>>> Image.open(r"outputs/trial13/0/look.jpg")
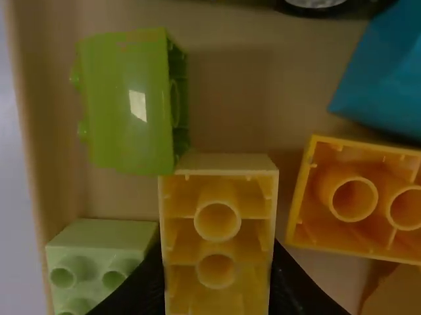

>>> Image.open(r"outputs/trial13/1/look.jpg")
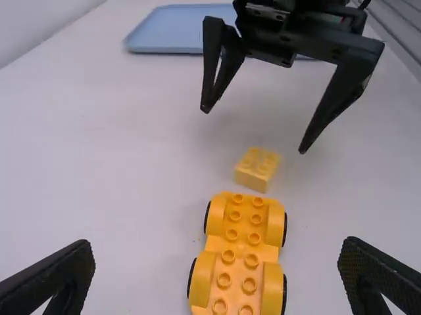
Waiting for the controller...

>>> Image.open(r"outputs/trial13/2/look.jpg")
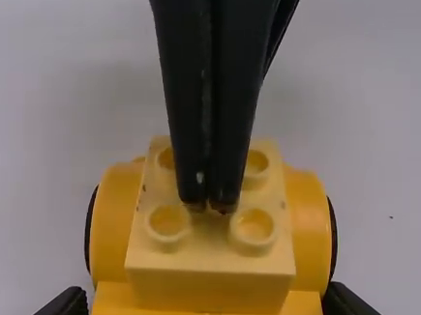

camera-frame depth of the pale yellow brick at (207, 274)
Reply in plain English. Around 7.3cm.
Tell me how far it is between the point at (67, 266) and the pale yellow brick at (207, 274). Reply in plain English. Somewhere around 5.6cm.
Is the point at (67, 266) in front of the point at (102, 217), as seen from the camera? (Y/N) N
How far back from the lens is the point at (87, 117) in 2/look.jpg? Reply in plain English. Somewhere near 15.3cm.
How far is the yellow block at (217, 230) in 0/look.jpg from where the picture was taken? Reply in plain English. I'd say 7.0cm.
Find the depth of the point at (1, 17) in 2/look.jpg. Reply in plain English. 20.3cm from the camera.
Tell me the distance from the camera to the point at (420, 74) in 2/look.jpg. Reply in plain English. Maybe 18.6cm.
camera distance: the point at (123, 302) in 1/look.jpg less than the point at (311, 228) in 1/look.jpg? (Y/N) Y
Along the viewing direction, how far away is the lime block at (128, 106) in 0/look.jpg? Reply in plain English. Roughly 6.3cm from the viewpoint.
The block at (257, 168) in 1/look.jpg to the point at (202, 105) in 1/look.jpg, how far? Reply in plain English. It comes to 7.7cm.
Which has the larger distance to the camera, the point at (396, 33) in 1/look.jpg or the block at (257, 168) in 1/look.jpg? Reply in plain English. The point at (396, 33) in 1/look.jpg lies farther out.
